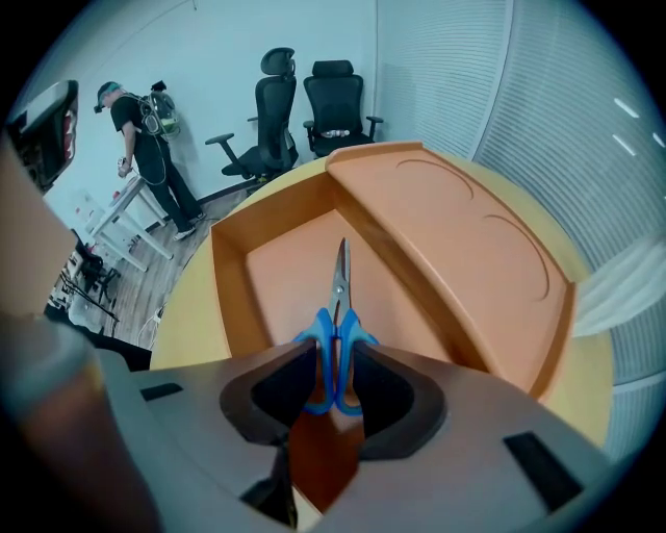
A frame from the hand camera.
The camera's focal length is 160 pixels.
The range from the camera to point x=211, y=172 is 136 centimeters.
As the crow flies, point x=211, y=172 to point x=417, y=156 is 213 centimeters.
The depth of point x=235, y=185 is 158 centimeters.
Point x=358, y=138 sits 117 centimeters from the camera.
Point x=250, y=260 is at a depth of 18 centimeters.
The depth of point x=417, y=156 is 16 centimeters.
The real-world distance between point x=235, y=185 and point x=412, y=221 is approximately 213 centimeters.
